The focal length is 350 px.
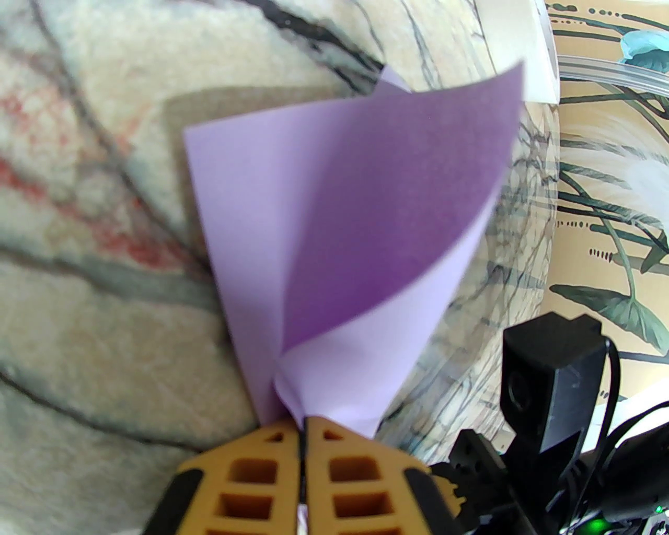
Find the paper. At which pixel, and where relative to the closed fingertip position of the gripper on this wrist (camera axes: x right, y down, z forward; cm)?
(356, 235), offset (1.7, -5.1, -1.3)

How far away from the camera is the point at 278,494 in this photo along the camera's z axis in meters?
0.054

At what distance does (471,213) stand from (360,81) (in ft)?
0.149

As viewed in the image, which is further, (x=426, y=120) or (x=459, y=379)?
(x=459, y=379)

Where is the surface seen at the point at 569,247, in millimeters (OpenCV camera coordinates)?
(505, -18, 507)

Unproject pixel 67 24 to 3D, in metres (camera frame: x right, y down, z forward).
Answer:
(-0.039, -0.038, 0.036)

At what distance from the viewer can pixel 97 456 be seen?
54 millimetres

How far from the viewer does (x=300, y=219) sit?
7.3cm

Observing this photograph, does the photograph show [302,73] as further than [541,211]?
No

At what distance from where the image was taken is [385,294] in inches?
3.30

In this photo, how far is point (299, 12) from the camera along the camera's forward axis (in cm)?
6.6

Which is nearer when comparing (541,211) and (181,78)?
(181,78)

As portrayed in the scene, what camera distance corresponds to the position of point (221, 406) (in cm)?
7.5

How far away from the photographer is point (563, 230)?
1.686ft

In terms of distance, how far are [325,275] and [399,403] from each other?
95 millimetres

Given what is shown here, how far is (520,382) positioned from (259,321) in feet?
0.341

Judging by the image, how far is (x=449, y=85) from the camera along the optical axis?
0.120m

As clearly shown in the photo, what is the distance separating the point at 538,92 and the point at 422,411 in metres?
0.205
